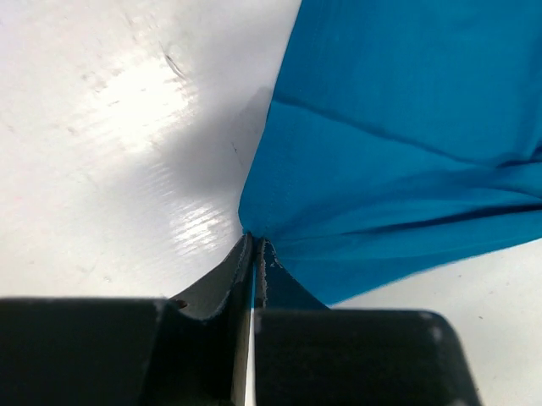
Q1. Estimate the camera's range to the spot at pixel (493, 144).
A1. about 20.5 centimetres

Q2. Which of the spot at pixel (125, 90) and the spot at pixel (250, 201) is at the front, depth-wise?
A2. the spot at pixel (125, 90)

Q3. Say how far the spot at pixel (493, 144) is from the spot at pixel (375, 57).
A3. about 9.7 centimetres

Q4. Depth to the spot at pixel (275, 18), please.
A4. about 16.5 centimetres

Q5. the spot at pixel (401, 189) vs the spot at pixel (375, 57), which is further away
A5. the spot at pixel (401, 189)

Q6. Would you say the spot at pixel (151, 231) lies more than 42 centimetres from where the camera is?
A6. no

